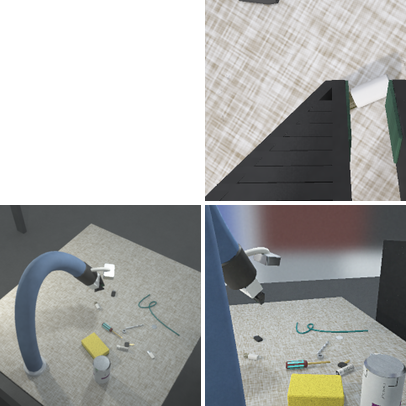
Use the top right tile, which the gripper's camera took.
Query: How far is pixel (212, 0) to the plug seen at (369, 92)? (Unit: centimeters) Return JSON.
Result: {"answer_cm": 14}
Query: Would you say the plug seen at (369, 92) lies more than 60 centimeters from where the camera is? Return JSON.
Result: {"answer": false}
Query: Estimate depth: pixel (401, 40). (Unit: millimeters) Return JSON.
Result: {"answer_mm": 241}
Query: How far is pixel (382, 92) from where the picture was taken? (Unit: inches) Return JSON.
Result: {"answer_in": 9}
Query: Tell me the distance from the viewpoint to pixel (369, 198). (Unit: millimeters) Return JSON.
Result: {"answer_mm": 272}
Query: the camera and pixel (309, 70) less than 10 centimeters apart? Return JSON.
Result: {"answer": false}
